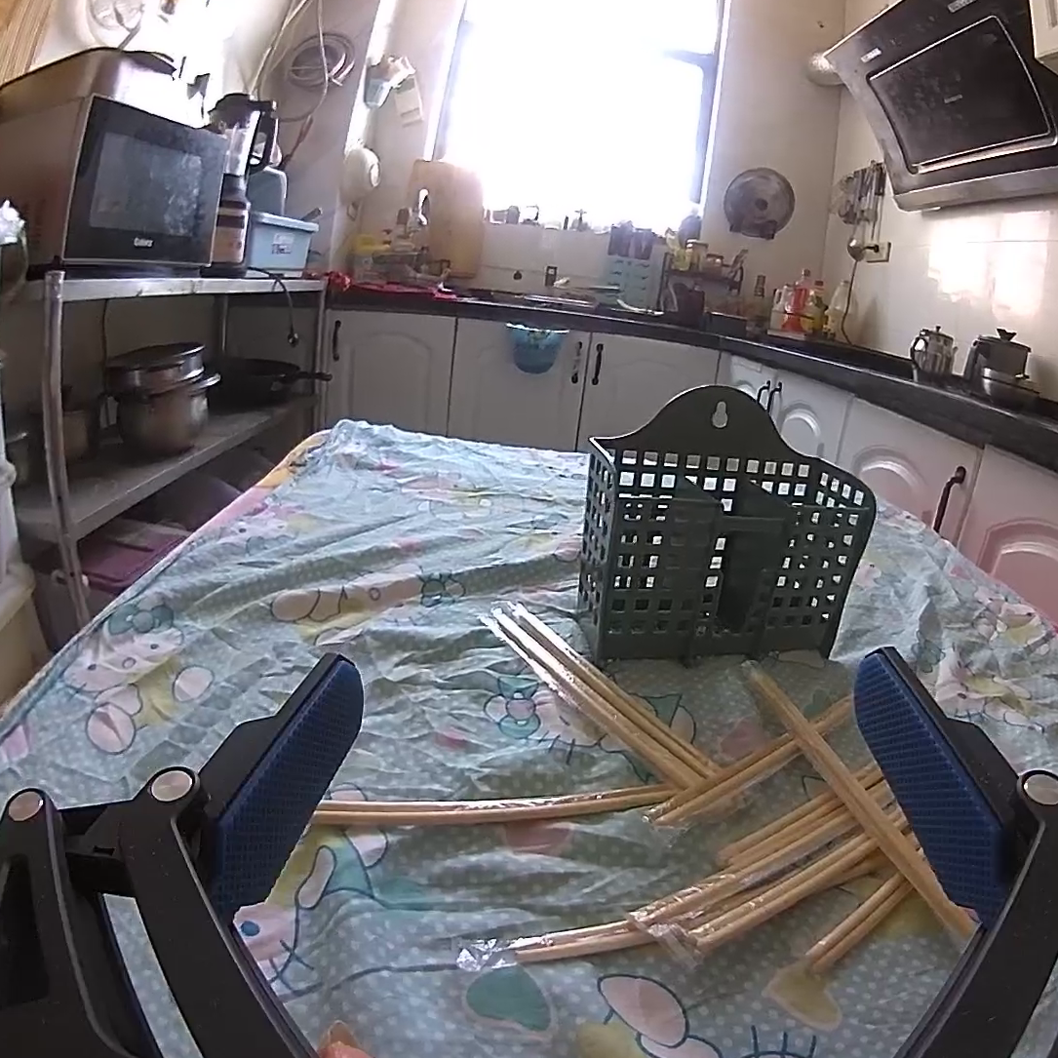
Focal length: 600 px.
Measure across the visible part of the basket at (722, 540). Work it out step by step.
Real span ≈ 17.6 cm
Opposite edges: (721, 387), (730, 654)
Apparent span = √((730 − 721)² + (654 − 387)²) = 267 px
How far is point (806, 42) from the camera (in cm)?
199.3
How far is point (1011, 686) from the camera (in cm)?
35.9
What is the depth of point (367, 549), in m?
0.44
